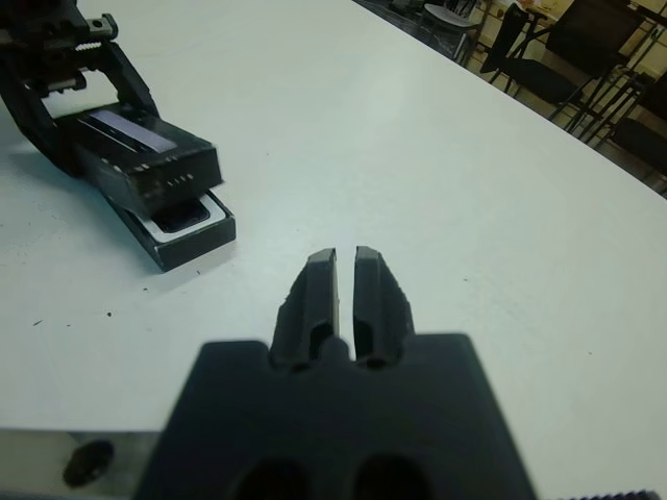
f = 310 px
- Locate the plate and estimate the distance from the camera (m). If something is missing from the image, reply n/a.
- n/a
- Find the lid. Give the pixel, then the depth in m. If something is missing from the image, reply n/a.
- (146, 157), 0.169 meters
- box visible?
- yes
